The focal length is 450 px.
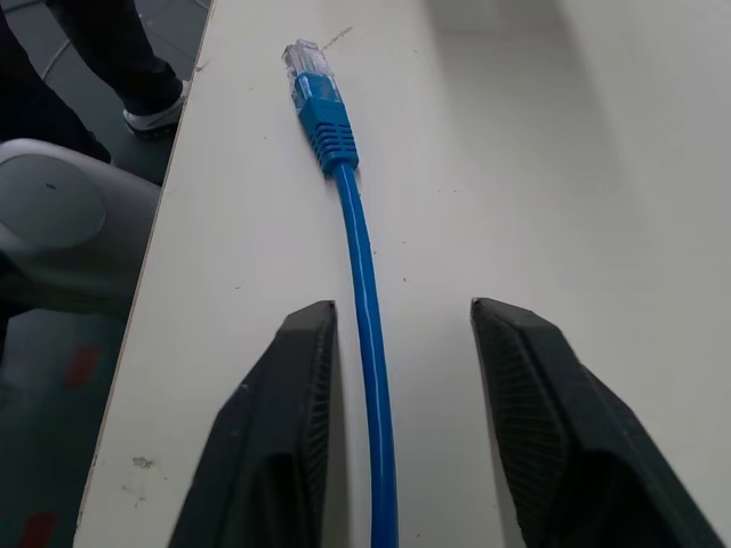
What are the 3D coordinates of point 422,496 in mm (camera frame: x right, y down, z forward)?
(12, 44, 88)

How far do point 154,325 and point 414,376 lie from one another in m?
0.061

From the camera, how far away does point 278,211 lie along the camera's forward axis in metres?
0.119

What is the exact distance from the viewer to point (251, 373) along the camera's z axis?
7.1 centimetres

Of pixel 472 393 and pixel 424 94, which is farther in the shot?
pixel 424 94

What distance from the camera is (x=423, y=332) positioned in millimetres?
103

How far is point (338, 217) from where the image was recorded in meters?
0.119

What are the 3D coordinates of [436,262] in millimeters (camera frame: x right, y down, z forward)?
(19, -3, 113)

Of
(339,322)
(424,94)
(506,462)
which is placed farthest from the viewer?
(424,94)

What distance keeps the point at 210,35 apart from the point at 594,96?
13.1 centimetres

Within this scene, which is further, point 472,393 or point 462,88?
point 462,88

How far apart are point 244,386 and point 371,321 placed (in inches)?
1.43

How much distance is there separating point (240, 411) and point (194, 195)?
0.246 ft

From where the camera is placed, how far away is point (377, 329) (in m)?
0.098

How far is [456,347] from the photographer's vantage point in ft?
0.333

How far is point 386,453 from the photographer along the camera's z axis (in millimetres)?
88

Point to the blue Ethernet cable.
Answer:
(362, 308)

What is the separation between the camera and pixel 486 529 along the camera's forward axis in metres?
0.086
